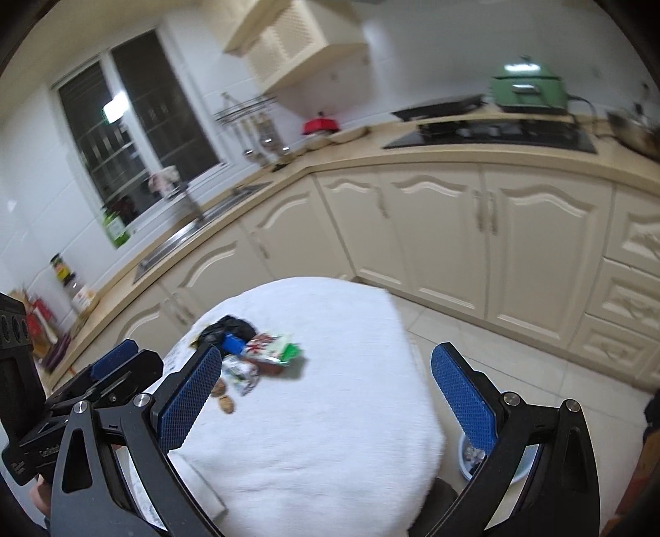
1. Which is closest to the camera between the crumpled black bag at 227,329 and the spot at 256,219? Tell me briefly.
Should be the crumpled black bag at 227,329.
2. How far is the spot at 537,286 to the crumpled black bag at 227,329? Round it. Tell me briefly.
They're about 0.91m apart.
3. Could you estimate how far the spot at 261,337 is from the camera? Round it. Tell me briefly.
Depth: 0.38m.
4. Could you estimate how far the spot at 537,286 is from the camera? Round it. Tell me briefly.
It's roughly 0.63m from the lens.
